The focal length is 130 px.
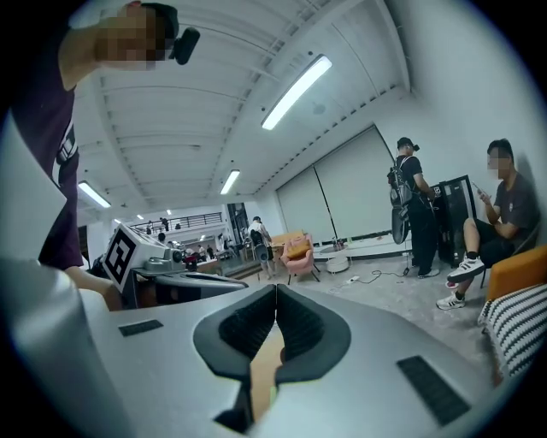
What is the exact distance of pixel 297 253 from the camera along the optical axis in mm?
2574

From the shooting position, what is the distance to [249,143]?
2474 millimetres

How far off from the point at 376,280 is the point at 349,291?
0.48 metres

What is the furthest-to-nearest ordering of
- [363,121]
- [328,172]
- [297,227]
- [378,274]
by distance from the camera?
[297,227] > [328,172] > [363,121] > [378,274]

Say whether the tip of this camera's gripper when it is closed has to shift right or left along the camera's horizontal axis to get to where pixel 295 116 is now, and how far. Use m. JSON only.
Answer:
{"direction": "right", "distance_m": 0.363}

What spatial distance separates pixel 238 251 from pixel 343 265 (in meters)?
4.97

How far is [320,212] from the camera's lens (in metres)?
3.53

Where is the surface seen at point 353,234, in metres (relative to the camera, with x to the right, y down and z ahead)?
(1.883, 0.366, 2.881)

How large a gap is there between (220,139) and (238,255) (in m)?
5.25

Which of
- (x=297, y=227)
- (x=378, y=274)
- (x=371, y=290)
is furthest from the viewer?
(x=297, y=227)

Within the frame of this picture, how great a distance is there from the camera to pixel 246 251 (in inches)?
224.61

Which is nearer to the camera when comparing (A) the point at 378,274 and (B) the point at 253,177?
(A) the point at 378,274

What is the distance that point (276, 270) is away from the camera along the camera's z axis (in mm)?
3548

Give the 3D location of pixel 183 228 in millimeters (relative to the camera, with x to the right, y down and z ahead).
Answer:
(-4357, 421, 5301)

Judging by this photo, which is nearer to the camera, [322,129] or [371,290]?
[371,290]

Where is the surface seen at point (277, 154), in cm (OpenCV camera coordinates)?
(2.8, -171.6, 317.8)

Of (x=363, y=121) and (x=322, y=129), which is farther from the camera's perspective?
(x=322, y=129)

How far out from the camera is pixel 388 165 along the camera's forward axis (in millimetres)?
2024

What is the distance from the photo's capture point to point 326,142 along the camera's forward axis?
2.79 m

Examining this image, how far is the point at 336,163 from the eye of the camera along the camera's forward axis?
2924 millimetres

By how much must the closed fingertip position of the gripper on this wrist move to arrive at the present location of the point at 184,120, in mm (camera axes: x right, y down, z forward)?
(-1400, -1577, 1326)

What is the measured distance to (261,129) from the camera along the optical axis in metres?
2.18

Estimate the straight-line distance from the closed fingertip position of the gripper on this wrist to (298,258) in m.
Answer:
2.62

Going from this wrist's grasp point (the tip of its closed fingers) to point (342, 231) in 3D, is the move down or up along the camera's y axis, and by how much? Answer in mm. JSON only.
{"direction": "down", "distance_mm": 243}

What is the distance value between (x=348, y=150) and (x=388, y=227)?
6.442ft

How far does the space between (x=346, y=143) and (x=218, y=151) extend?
115.71 inches

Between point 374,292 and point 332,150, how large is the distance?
310.4 cm
